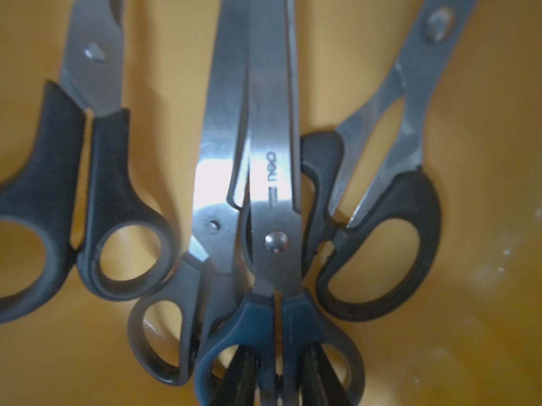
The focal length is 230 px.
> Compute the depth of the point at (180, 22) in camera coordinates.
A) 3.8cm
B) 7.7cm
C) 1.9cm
B
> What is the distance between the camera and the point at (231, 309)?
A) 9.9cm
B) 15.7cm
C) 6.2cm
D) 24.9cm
A
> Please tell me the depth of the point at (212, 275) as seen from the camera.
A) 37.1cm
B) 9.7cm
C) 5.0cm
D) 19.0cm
B
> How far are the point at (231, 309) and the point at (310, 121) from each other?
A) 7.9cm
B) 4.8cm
A
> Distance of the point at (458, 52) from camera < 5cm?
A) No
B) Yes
A
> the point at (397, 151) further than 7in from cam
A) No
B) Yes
A
